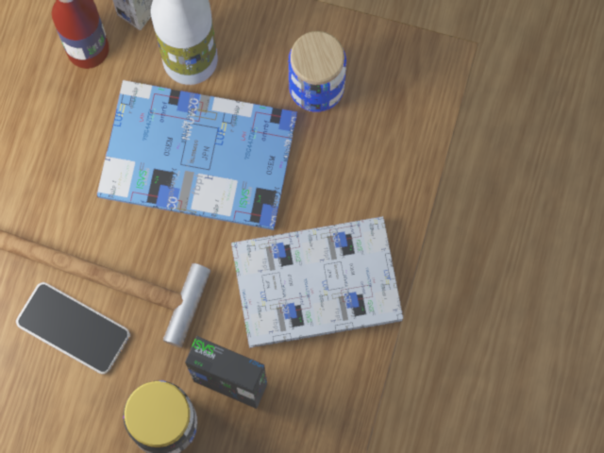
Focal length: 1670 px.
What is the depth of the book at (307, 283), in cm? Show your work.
Physical span: about 20.5 cm
Edges: (241, 295), (392, 268)
Span in the image = sqrt((392 - 241)^2 + (295 - 268)^2) = 153 px
Distance = focal length * physical span / span in the image = 1670 * 20.5 / 153 = 223.8 cm
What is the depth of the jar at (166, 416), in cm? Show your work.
Physical span: about 9.2 cm
Edges: (124, 416), (196, 416)
Span in the image = 196 - 124 = 72 px
Distance = focal length * physical span / span in the image = 1670 * 9.2 / 72 = 213.4 cm
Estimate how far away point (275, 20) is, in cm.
233.0
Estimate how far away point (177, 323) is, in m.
2.203
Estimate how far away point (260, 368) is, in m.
2.042
